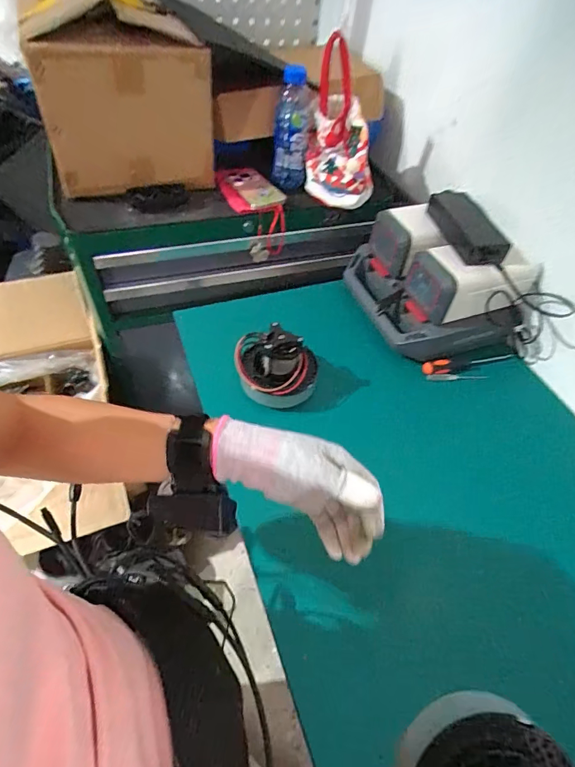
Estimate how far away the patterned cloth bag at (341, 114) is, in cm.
82.4
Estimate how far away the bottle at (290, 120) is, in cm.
82.0
